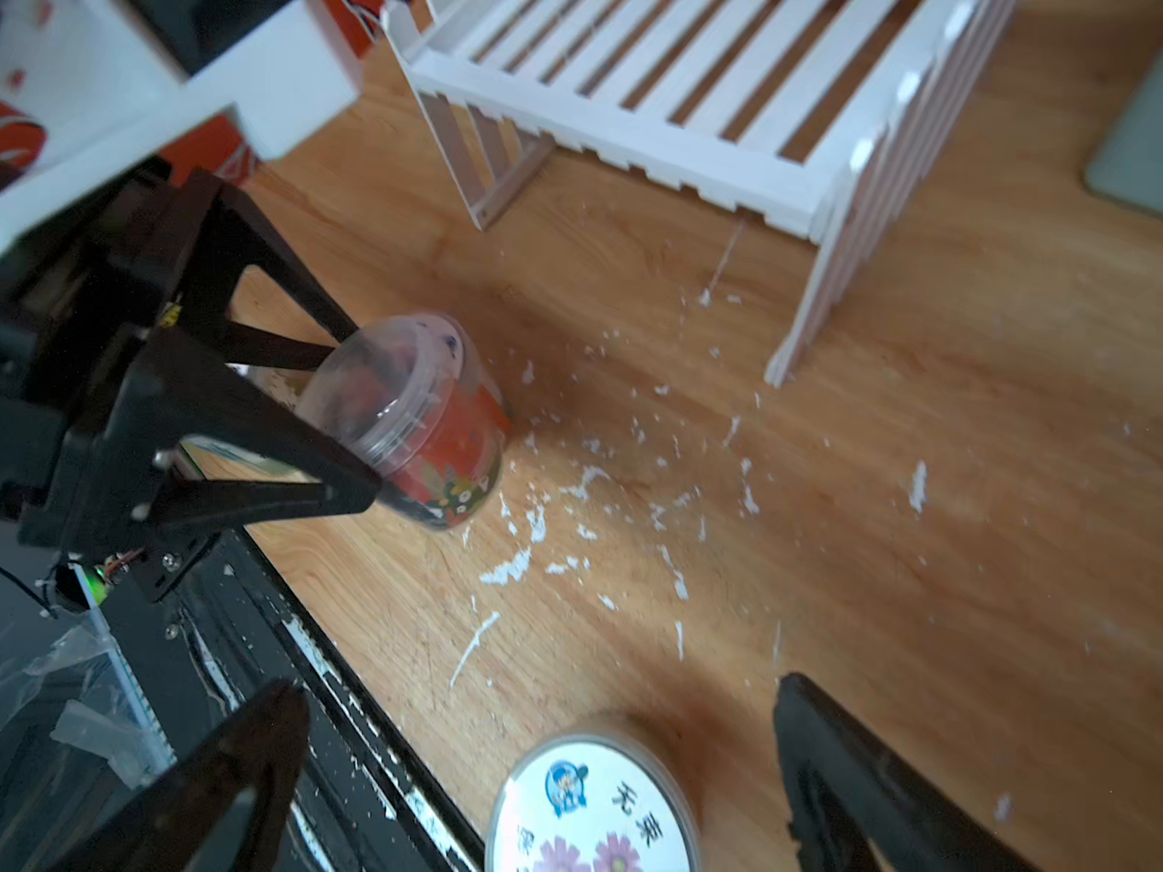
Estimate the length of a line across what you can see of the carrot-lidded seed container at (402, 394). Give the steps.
True size ≈ 8.5 cm
Edges: (348, 339), (494, 491)
Size in the image = √((494 − 348)² + (491 − 339)²) = 211 px
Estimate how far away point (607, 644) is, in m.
0.29
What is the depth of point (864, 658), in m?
0.25
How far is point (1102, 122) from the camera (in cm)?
33.0
